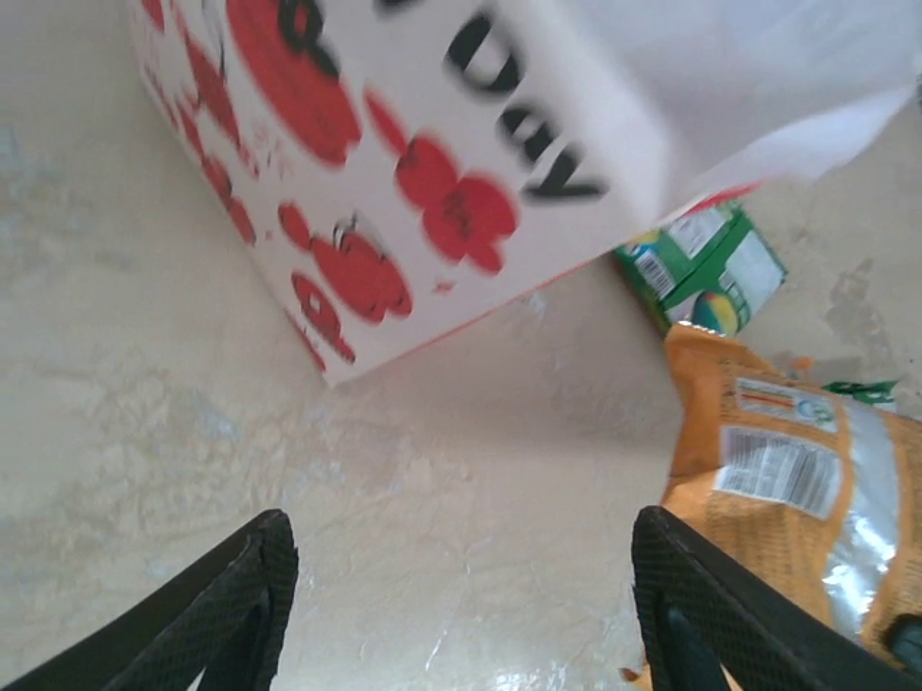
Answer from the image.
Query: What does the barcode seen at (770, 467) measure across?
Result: 27 mm
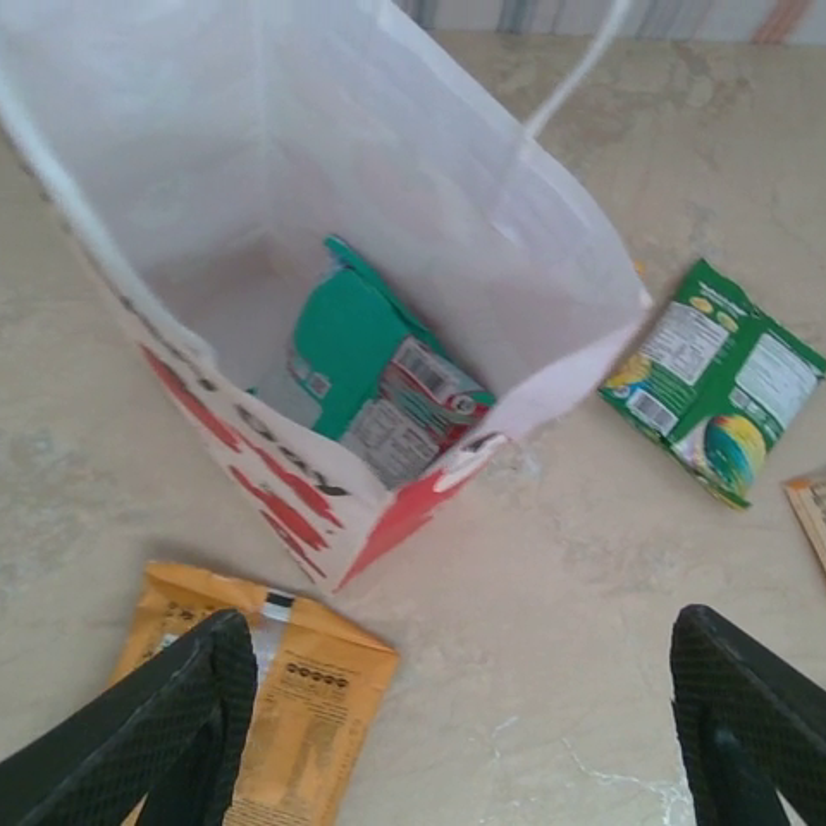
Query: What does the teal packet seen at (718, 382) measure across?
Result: 120 mm
